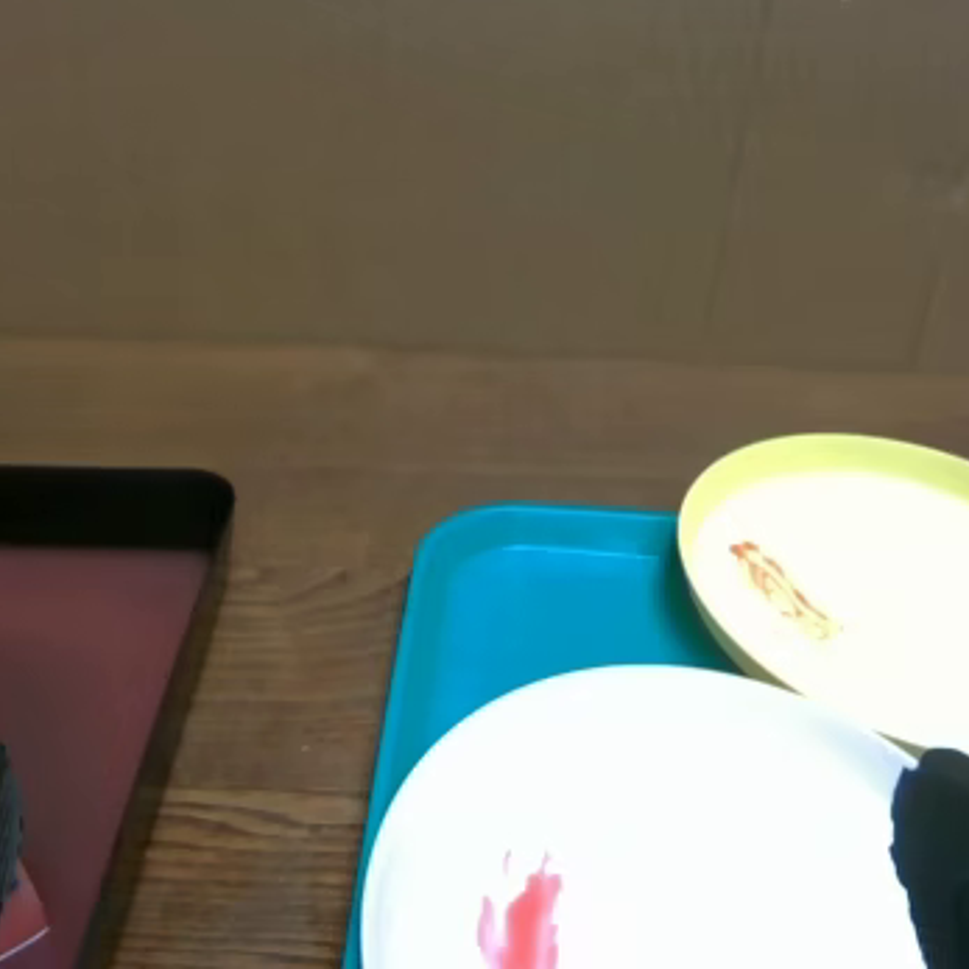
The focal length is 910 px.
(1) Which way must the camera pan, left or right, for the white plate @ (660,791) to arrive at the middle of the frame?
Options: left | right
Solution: right
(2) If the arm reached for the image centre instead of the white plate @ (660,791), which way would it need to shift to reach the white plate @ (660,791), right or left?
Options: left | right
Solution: right
